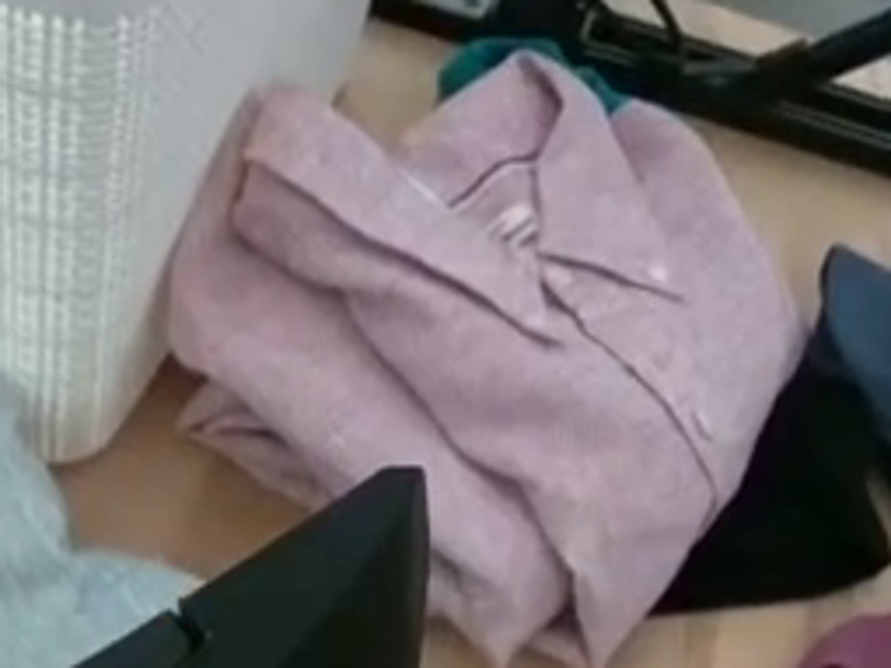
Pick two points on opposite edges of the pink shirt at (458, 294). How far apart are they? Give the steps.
Real span: about 21.7 cm
Opposite edges: (243, 129), (726, 499)
Span in the image = sqrt((726 - 243)^2 + (499 - 129)^2) = 608 px
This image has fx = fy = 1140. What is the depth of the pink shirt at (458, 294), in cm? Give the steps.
Distance = focal length * real span / span in the image = 1140 * 21.7 / 608 = 40.7 cm
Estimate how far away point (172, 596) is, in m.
0.315
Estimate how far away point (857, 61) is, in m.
0.701
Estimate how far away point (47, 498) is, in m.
0.322
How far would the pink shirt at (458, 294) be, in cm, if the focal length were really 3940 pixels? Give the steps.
Distance = focal length * real span / span in the image = 3940 * 21.7 / 608 = 140.6 cm
